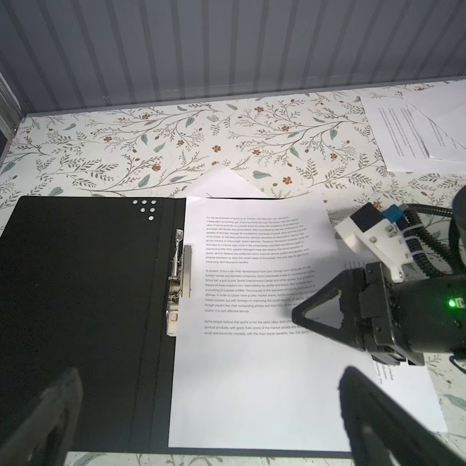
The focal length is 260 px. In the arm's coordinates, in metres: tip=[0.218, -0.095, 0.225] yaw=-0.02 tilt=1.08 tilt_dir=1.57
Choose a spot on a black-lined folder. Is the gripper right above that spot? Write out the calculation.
Black-lined folder: at (67, 305)
Spot straight below the gripper: (213, 413)
Error right in the picture ≈ -0.184 m
Error up in the picture ≈ 0.110 m
Picture right, in the arm's axes = (cos(yaw), sin(yaw)) = (cos(-0.02), sin(-0.02)) = (1.000, -0.020)
Picture up, in the arm's axes = (-sin(yaw), cos(yaw)) = (0.020, 1.000)
Move = error right · picture right + error up · picture up = -0.184 · (1.000, -0.020) + 0.110 · (0.020, 1.000) = (-0.182, 0.114) m
Target = tip + move = (0.218, -0.095) + (-0.182, 0.114) = (0.036, 0.019) m
Length of the move = √((-0.182)² + 0.114²) = 0.215 m
Lined up (within 0.02 m)? 0.215 ≥ 0.02, so no
